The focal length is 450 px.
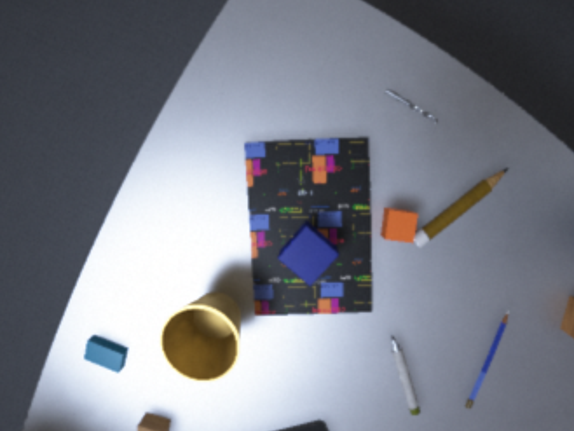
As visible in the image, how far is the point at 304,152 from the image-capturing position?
46.9 cm

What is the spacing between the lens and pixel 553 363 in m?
0.490

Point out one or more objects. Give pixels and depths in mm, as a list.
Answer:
- marker (457, 208): 460 mm
- cup (203, 339): 492 mm
- block (307, 253): 437 mm
- book (318, 199): 473 mm

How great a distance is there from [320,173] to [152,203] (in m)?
0.188

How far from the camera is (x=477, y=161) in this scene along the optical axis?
1.540 ft

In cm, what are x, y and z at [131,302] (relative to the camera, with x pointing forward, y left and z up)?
(50.6, 18.4, -10.1)

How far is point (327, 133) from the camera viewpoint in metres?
0.474

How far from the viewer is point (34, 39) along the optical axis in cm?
120.2

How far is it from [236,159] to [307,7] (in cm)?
18.5

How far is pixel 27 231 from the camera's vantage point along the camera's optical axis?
1272 millimetres

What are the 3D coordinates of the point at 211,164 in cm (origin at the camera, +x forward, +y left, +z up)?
(48.4, 8.1, 5.5)

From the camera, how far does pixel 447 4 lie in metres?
1.140

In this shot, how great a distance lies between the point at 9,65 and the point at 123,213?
3.663 ft

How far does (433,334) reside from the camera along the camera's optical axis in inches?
19.43
